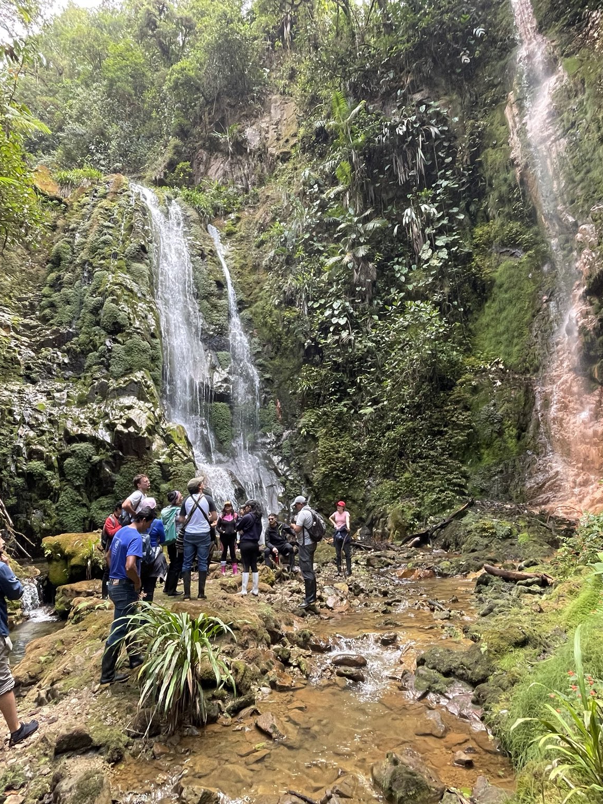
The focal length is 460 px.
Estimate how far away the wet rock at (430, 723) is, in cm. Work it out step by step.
Endpoints: (414, 728), (447, 729)
Actual size ≈ 27.7 cm
Size in the image = √((447 − 414)² + (729 − 728)²) = 33 px
Depth = focal length × actual size ÷ size in the image = 460 × 27.7 ÷ 33 = 386.1 cm
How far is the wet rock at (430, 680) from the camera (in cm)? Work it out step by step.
Endpoints: (413, 683), (452, 683)
Actual size ≈ 38.4 cm
Size in the image = 452 − 413 = 39 px
Depth = focal length × actual size ÷ size in the image = 460 × 38.4 ÷ 39 = 452.9 cm
